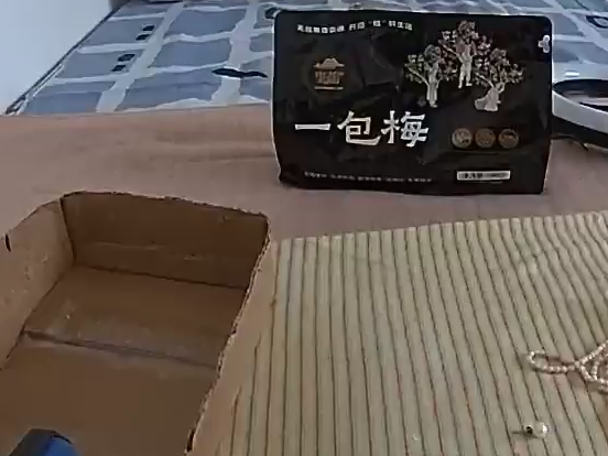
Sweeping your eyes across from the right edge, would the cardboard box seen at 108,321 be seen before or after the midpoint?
after
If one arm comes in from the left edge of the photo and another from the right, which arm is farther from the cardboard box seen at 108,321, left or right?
right
